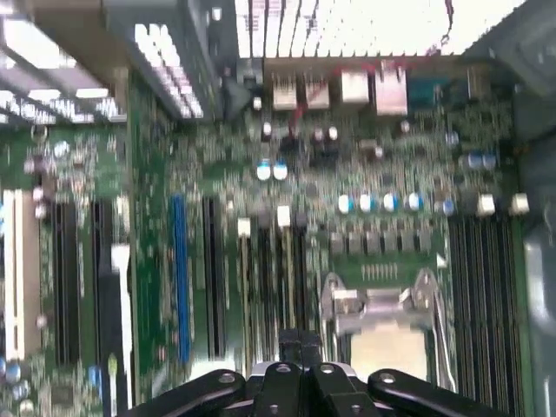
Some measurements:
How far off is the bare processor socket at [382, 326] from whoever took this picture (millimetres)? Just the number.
194
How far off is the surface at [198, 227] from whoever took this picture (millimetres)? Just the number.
196
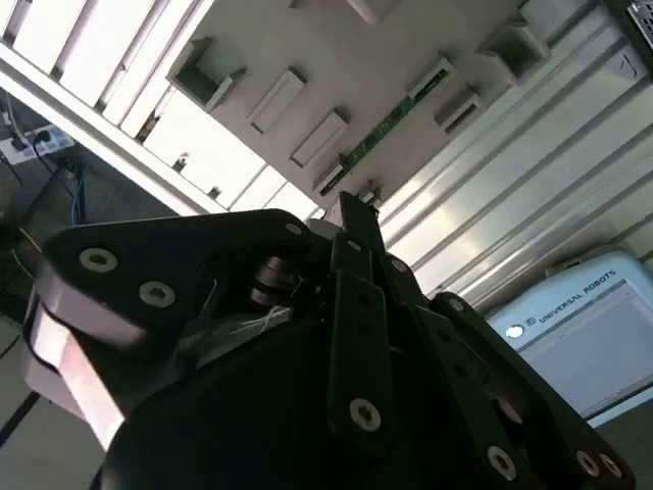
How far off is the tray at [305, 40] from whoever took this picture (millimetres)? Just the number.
306
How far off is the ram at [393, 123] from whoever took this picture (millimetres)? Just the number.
321
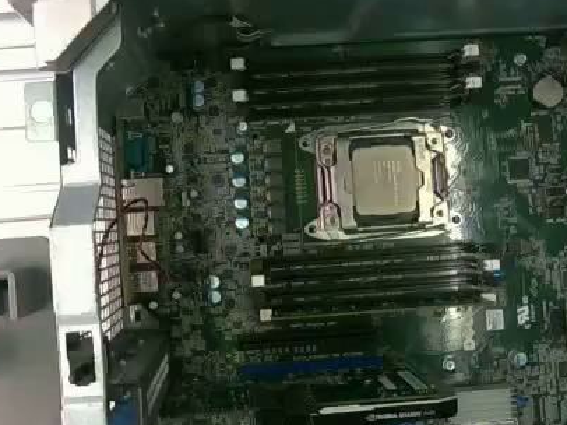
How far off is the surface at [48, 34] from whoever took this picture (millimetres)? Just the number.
204
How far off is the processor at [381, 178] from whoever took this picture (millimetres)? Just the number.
357
